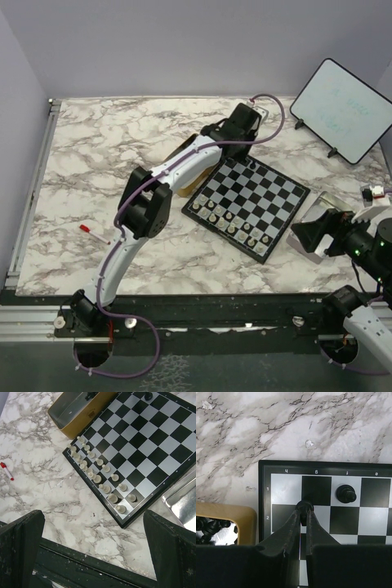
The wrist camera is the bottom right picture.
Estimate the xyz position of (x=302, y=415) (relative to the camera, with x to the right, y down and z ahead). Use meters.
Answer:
(0.010, -0.083, 0.197)

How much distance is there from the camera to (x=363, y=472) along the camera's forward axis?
18.0 centimetres

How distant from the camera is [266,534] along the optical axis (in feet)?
0.656

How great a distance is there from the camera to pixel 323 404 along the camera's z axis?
193mm

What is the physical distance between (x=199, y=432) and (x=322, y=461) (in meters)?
0.143

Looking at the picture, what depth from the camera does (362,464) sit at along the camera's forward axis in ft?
0.592

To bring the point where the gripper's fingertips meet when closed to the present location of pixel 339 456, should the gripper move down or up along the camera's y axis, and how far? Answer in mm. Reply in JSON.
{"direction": "up", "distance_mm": 59}

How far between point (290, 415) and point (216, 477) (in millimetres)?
112

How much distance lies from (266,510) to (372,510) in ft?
0.380

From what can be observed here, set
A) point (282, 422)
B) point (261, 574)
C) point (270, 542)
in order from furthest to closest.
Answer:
point (282, 422), point (270, 542), point (261, 574)

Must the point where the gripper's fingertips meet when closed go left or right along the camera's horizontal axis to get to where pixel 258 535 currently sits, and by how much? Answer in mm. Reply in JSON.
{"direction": "left", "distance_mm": 50}

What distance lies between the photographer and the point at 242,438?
208mm

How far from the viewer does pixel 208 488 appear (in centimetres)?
21.8

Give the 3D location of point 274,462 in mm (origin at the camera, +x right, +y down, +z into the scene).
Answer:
(-20, -30, 191)

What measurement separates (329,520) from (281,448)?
3.85 inches

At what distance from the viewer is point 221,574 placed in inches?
1.26

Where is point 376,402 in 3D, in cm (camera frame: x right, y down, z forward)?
(9.1, -9.7, 18.7)

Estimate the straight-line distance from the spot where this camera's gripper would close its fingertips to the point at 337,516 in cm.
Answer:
5.6

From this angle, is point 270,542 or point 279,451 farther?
point 279,451

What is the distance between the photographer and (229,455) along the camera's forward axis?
21.1 centimetres

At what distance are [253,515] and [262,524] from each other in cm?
1.5

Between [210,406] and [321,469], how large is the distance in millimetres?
143

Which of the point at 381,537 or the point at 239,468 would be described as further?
the point at 239,468

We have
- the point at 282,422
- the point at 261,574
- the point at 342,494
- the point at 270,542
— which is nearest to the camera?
the point at 261,574

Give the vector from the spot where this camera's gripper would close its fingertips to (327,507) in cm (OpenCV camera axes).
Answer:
(2.8, -0.2, 4.0)

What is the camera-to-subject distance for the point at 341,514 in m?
0.187

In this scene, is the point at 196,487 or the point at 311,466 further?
the point at 196,487
